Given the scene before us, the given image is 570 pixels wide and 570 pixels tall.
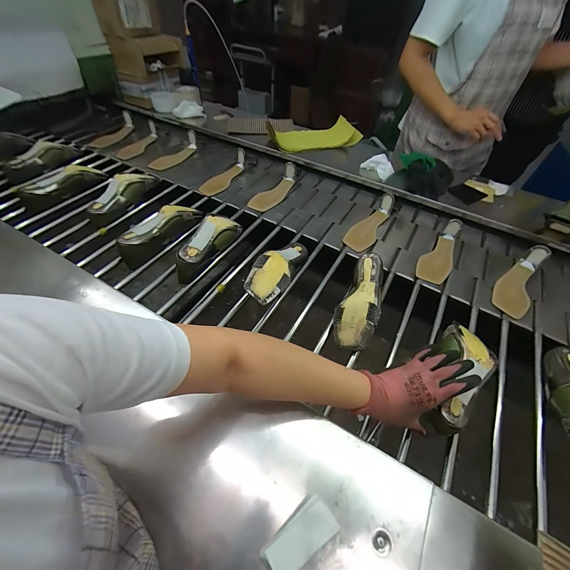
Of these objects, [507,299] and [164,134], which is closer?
[507,299]

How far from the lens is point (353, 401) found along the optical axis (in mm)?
374

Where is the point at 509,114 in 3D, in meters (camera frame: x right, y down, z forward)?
(0.796, -0.605, 0.965)

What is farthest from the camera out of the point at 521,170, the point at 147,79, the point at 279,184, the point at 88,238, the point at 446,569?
the point at 521,170

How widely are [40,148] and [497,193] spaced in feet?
4.539

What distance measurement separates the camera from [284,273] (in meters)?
0.545

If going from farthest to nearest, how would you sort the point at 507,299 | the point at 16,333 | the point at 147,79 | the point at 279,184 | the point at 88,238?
1. the point at 147,79
2. the point at 279,184
3. the point at 88,238
4. the point at 507,299
5. the point at 16,333

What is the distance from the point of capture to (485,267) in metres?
0.693

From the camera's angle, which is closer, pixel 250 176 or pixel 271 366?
pixel 271 366

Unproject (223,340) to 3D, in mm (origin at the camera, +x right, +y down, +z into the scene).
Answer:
(-74, 66, 326)

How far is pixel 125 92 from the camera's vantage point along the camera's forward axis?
1.036 meters

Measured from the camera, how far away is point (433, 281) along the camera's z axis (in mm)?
646

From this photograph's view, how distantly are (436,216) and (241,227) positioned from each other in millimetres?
569

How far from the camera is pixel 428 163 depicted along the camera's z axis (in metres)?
0.829

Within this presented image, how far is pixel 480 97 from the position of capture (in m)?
0.816

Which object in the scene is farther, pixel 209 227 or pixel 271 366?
pixel 209 227

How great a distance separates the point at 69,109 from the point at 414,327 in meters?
1.335

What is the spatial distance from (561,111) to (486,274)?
2.885ft

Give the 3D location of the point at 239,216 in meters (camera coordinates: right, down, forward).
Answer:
(-0.129, -0.194, 0.769)

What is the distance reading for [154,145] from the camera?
3.231 feet

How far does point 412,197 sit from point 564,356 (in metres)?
0.532

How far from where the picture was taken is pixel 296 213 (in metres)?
0.775

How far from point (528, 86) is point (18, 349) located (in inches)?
54.06
